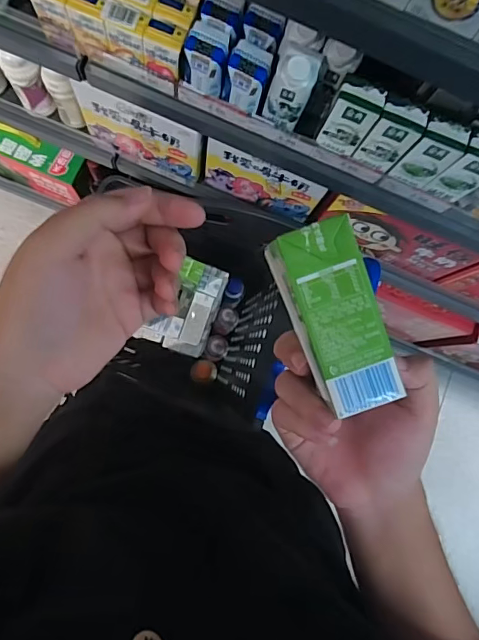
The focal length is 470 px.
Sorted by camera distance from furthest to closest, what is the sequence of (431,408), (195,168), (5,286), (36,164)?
(36,164)
(195,168)
(431,408)
(5,286)

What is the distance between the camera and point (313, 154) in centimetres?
64.9

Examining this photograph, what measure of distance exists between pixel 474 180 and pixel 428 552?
1.542ft

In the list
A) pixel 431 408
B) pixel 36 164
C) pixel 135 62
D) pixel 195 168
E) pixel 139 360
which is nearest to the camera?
pixel 431 408

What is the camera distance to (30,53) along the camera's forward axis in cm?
70.4

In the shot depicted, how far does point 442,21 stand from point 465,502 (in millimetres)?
1426

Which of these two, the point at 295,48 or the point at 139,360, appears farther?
the point at 139,360

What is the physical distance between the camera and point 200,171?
0.88 m

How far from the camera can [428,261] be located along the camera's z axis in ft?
2.85

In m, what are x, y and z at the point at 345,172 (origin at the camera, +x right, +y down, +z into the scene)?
(0.151, -0.210, 0.666)

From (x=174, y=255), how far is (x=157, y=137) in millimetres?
618

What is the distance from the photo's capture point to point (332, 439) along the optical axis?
282mm

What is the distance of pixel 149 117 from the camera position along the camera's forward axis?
0.76 meters

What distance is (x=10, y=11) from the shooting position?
2.058ft

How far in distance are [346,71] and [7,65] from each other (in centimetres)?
59.3

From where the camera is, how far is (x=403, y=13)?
0.41 meters

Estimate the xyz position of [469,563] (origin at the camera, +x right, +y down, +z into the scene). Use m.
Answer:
(0.700, 0.739, 1.425)

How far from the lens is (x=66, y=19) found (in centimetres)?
58.7

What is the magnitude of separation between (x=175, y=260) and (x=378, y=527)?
218 mm

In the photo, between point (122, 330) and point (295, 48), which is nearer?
point (122, 330)

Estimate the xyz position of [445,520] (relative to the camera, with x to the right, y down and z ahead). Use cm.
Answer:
(65.1, 63.3, 148.0)

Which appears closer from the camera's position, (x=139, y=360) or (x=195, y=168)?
(x=195, y=168)

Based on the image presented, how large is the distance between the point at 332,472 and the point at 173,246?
17.8cm
